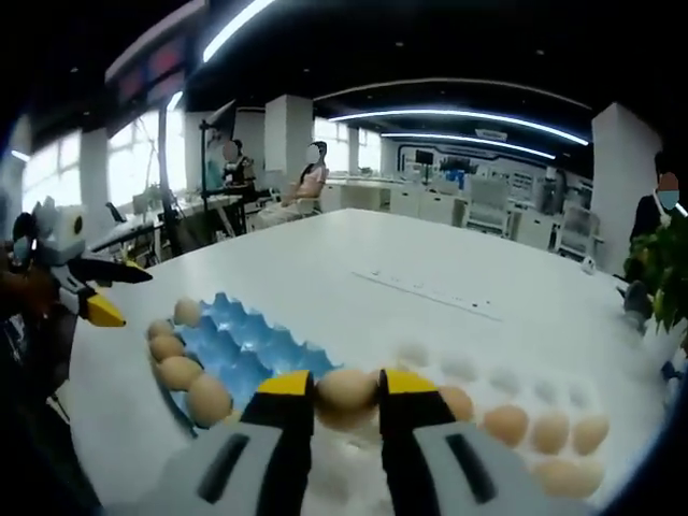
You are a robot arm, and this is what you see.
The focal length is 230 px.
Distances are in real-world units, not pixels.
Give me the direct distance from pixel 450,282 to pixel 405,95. about 4.56 metres
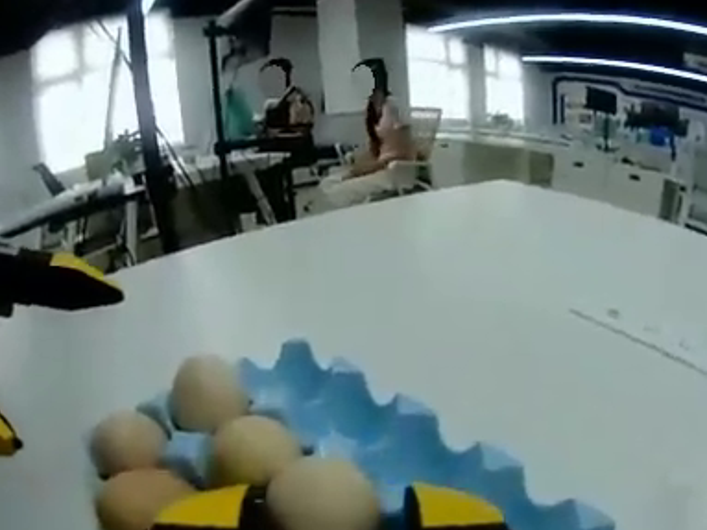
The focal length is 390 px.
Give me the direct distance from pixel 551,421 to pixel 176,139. about 4.47 metres
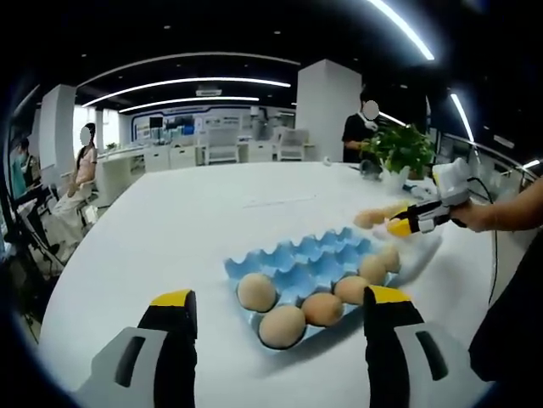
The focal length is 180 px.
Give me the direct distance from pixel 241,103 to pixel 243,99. about 0.16 metres
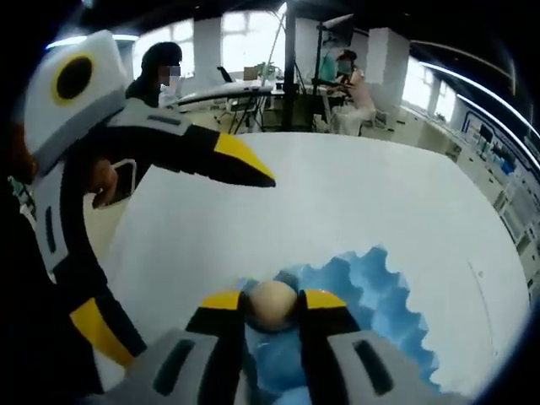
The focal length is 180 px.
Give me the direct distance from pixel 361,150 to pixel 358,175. about 0.13 metres
